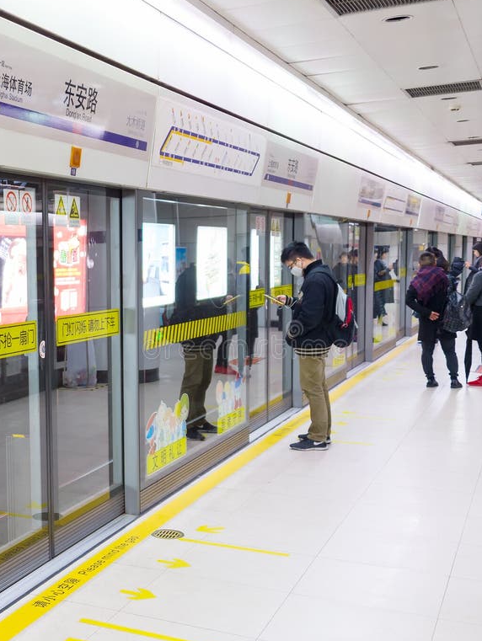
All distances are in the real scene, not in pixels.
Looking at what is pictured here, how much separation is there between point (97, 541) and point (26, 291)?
1.50m

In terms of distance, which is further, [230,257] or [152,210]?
[230,257]

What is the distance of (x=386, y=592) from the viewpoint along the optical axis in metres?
3.37

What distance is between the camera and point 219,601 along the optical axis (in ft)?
10.8

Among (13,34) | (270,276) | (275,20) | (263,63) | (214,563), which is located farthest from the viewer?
(270,276)

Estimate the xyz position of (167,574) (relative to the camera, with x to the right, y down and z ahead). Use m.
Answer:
(-0.38, 1.32, 3.58)

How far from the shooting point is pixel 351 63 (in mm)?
5677

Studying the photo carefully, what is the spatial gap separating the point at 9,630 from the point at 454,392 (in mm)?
6183

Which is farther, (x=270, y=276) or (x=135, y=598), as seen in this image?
(x=270, y=276)

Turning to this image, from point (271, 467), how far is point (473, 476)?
1517 mm

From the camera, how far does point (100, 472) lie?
439 centimetres

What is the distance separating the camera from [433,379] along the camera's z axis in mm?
8471

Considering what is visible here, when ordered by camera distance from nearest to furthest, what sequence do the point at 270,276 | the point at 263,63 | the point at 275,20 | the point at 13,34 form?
the point at 13,34, the point at 275,20, the point at 263,63, the point at 270,276

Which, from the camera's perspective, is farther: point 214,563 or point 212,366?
point 212,366

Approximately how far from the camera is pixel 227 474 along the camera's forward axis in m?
5.24

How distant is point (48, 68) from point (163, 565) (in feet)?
8.28

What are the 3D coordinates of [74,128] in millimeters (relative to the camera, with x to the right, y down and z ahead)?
(-795, -917, 3366)

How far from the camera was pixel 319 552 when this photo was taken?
3.84 m

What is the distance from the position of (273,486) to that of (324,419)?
1059mm

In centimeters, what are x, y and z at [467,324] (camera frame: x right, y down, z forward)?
(264, 5, 810)

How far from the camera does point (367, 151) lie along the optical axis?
8.96 m

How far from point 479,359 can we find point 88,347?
7696mm

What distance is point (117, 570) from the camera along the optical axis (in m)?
3.64
